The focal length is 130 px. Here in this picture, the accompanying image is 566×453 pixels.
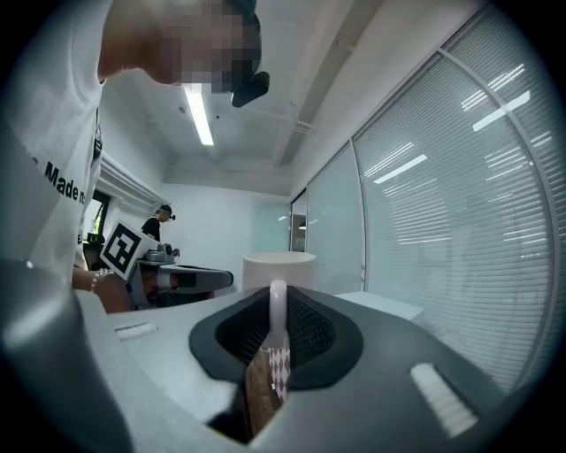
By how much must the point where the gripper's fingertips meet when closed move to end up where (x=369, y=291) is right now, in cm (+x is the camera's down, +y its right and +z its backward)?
(44.2, 64.0, -70.7)

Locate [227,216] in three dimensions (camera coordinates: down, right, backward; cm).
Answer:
(-15.8, -115.5, -269.6)

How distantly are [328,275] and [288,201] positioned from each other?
2.062 metres

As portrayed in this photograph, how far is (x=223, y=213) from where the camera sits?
2.683m

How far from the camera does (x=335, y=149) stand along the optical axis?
1.382m

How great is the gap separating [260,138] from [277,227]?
1938mm

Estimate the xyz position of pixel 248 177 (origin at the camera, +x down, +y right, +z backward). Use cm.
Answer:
(-110.4, -79.7, -303.0)

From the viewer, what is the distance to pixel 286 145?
2547 mm

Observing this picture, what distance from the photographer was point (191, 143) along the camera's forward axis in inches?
91.36

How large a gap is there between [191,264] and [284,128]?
3.182 metres

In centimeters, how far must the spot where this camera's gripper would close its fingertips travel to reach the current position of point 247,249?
270.6

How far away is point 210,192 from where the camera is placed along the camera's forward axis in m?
2.695

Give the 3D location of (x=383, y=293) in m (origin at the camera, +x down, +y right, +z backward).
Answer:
(0.459, 0.666, -0.700)

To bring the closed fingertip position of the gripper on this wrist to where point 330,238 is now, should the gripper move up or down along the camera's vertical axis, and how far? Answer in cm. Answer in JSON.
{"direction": "down", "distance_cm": 10.7}

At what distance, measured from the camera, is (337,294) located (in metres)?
1.141

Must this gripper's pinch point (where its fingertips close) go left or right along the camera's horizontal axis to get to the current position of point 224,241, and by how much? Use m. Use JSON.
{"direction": "left", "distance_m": 1.186}

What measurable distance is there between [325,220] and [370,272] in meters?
0.833

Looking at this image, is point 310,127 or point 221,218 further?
point 221,218

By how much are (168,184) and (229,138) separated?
5.803 ft

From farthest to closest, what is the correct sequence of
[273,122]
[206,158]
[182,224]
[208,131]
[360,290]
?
[206,158] → [182,224] → [273,122] → [208,131] → [360,290]

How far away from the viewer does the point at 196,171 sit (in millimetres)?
2731

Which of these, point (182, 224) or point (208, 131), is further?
point (182, 224)

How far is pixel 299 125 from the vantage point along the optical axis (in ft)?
6.797

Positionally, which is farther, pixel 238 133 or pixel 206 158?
pixel 206 158

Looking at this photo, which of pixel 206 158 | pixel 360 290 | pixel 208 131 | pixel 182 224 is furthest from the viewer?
pixel 206 158

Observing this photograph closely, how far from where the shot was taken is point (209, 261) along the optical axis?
96.80 inches

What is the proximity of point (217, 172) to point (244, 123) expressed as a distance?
1.293m
